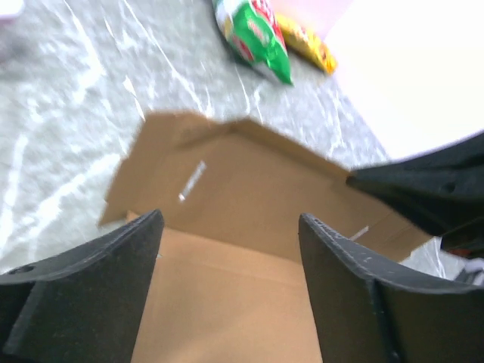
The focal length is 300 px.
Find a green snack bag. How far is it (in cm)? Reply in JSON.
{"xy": [247, 23], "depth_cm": 45.5}
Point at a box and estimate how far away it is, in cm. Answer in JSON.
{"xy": [231, 184], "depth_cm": 25.4}
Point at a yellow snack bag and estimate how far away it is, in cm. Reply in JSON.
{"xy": [299, 38], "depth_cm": 68.3}
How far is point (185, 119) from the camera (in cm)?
20.2
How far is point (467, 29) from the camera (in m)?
0.612
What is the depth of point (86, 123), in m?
0.304
